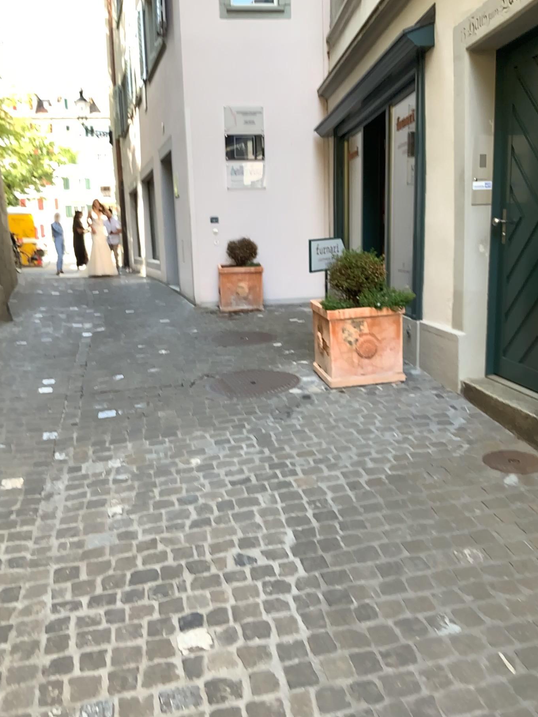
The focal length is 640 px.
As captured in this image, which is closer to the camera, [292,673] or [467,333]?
[292,673]

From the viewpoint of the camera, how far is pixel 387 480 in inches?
120

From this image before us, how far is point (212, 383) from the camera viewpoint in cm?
481

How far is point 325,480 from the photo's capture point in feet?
10.1

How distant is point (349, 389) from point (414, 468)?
138cm

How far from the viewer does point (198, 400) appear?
4.41 m

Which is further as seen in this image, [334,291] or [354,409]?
[334,291]

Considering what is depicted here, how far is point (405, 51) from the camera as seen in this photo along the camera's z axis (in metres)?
4.79

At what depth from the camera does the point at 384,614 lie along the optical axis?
6.99 feet

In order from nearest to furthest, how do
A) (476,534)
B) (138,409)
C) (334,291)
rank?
1. (476,534)
2. (138,409)
3. (334,291)

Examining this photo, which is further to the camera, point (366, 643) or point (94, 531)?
point (94, 531)

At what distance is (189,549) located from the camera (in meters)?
2.56

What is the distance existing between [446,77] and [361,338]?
177 centimetres

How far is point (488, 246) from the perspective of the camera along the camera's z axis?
158 inches

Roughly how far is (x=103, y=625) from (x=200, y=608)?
0.33m

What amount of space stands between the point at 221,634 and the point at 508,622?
0.94m

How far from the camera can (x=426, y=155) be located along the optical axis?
14.9ft

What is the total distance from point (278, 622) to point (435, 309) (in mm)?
2975

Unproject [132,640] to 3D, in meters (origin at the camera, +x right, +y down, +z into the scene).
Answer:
(-0.44, 0.92, 2.07)

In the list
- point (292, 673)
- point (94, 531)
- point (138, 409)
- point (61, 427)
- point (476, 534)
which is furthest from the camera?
point (138, 409)

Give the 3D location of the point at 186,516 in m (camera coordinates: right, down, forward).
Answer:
(-0.37, 0.70, 2.82)

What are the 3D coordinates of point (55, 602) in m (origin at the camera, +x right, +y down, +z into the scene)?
(-0.76, 0.87, 2.27)

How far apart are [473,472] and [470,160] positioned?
1991 millimetres
